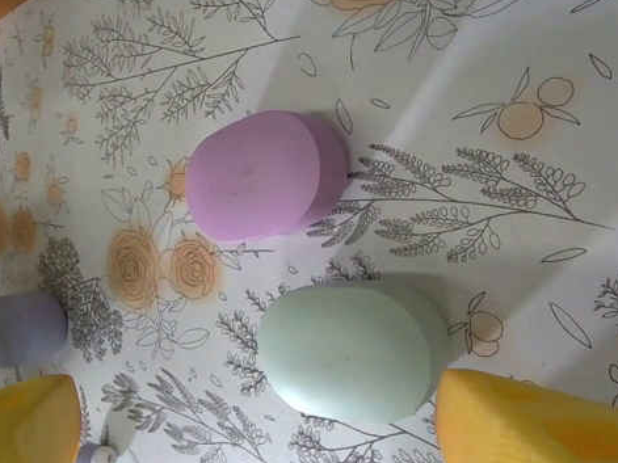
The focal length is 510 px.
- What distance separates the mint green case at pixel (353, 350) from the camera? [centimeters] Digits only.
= 15.0
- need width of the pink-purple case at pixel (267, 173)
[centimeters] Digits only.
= 4.0
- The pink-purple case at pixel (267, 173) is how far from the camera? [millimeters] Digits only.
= 165
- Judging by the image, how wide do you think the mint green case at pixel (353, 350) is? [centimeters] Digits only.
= 4.3
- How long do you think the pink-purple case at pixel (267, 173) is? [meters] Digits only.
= 0.060
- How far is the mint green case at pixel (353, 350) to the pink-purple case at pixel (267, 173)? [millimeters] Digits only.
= 60
